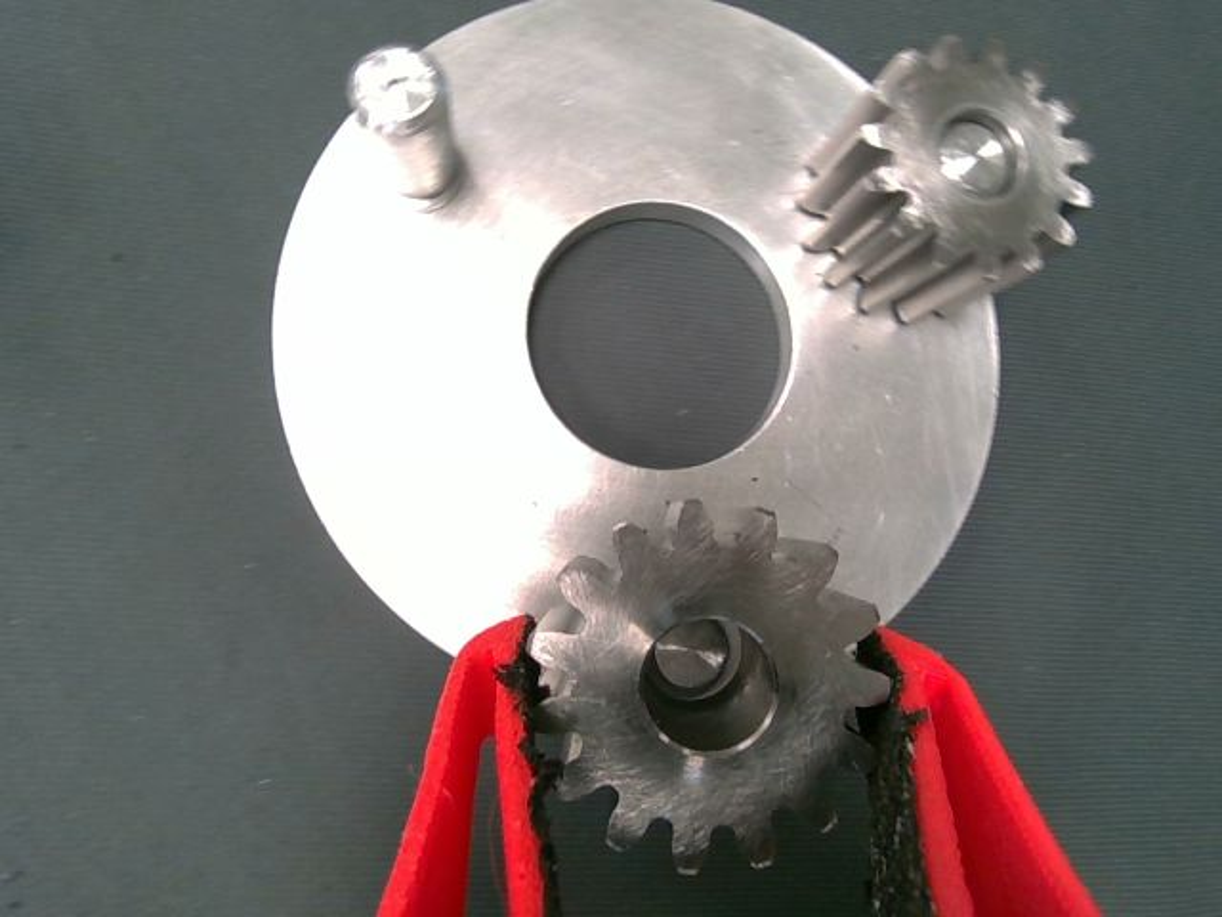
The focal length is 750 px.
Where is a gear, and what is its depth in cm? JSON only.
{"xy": [711, 688], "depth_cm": 8.8}
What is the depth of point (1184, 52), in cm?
17.3
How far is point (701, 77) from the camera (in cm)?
14.6
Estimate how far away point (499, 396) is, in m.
0.135
